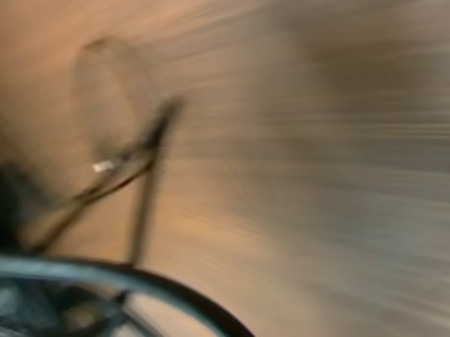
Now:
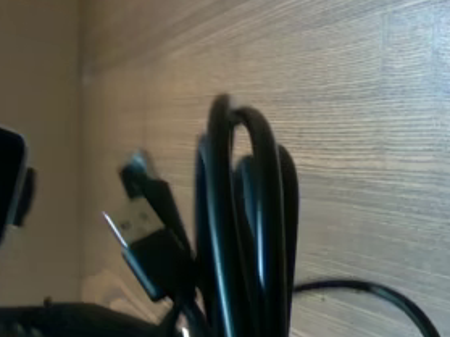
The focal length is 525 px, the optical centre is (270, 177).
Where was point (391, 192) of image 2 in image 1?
[177, 42]
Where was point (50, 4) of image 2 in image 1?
out of view
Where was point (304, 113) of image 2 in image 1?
out of view
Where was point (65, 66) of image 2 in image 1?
out of view
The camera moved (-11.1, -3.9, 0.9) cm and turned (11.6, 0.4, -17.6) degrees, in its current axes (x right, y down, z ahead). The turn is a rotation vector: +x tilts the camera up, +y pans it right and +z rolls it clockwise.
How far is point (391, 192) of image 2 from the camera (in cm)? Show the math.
Match in image 1: (177, 42)
Lens distortion: small
Without the rotation = (177, 42) rotated by (-11.6, -0.4, 17.6) degrees = (204, 128)
Parallax in x = 204 - 391 = -187 px
Pixels from centre = 204 - 270 = -66 px
Depth = (focal length * move right - pixels from centre * move ahead) / parallax = (525 * (-11.1) - (-66) * 0.9) / (-187) = (-5827.5 - (-59.4)) / (-187) = -5768.1 / (-187) = 30.8 cm
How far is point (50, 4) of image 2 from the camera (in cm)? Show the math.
Match in image 1: out of view, so can't triangulate
Estimated depth: about 76.6 cm
